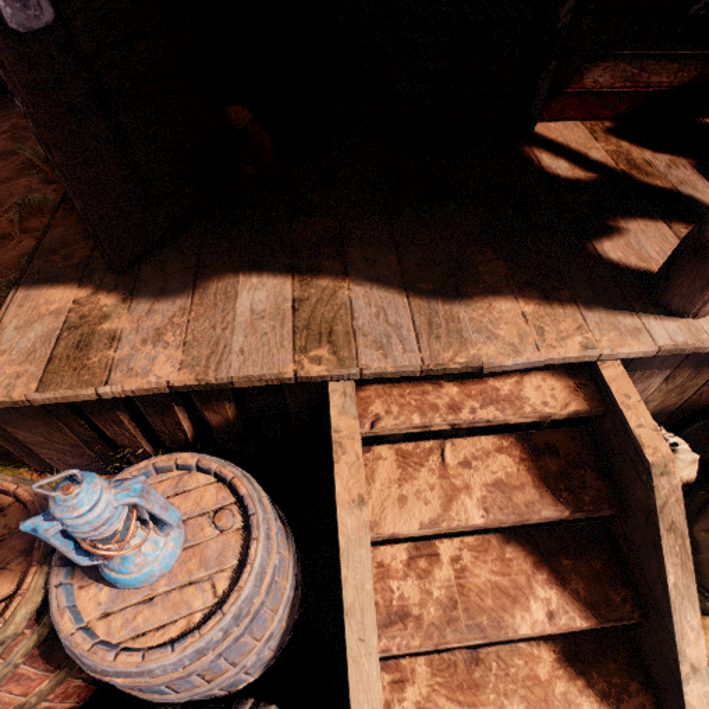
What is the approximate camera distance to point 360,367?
1766 mm

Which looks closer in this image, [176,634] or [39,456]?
[176,634]

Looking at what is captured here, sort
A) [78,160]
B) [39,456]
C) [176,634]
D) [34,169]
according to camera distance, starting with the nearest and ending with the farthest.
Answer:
[176,634] < [78,160] < [39,456] < [34,169]

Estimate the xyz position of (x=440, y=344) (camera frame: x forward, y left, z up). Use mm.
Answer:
(1847, -364, 42)

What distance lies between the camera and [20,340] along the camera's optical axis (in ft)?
6.11

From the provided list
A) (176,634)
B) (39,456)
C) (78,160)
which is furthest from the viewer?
(39,456)

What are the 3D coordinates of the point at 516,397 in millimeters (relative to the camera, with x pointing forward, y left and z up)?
(1855, -684, -180)

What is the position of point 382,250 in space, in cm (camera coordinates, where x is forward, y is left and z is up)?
(221, -14, 52)

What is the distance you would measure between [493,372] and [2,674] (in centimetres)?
188

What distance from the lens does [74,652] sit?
1.20m

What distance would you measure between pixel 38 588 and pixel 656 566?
202cm

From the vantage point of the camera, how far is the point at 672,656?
5.10ft

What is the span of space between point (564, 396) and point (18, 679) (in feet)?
6.79

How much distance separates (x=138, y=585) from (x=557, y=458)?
1605mm

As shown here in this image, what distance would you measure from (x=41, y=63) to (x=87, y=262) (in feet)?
2.88

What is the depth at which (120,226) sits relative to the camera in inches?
77.8

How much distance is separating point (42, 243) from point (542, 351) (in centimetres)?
239

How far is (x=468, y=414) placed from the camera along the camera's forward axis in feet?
5.93

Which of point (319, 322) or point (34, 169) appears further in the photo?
point (34, 169)

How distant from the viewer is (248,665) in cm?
146

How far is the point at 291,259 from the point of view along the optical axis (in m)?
2.14

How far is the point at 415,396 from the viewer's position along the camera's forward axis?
1861 millimetres
